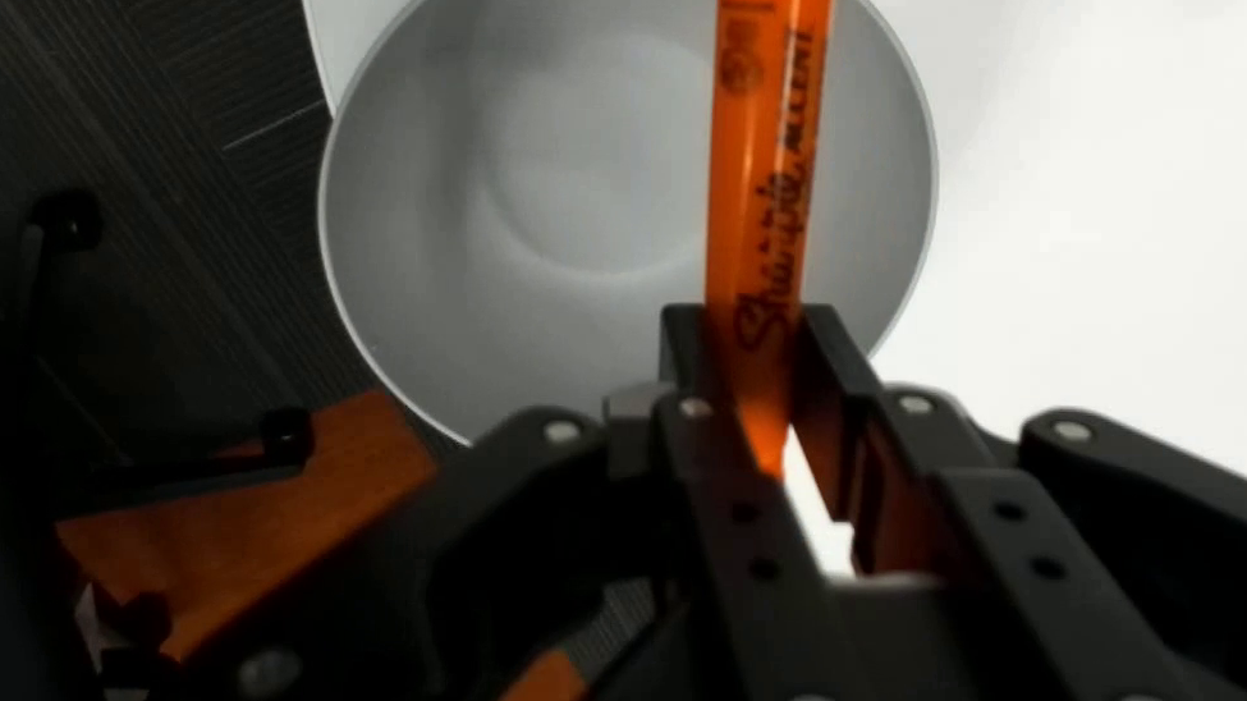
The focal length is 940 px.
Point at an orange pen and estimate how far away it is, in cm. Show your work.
Position in the image: (770, 108)
Edge pixels: (708, 195), (810, 201)
Span in the image = sqrt((810 - 708)^2 + (201 - 195)^2) = 102 px
Actual span: about 1.7 cm
Depth = focal length * actual span / span in the image = 940 * 1.7 / 102 = 15.7 cm
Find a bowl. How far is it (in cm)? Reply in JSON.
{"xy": [582, 198], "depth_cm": 31.5}
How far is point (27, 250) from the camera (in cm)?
103.0
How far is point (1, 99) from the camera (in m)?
1.05
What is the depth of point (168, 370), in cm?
121.9
